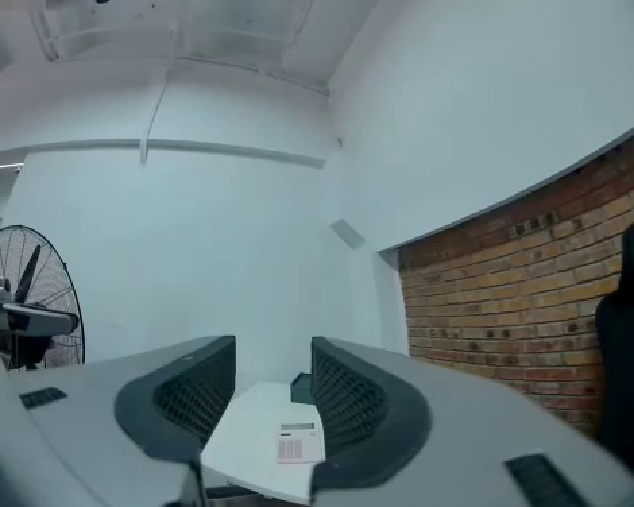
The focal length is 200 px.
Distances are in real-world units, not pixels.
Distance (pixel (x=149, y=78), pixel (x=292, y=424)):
2484 millimeters
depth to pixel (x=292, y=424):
554 millimeters
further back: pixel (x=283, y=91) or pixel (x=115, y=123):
Pixel (x=283, y=91)
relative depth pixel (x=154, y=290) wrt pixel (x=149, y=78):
-160 millimeters
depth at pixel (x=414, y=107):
1013 millimeters
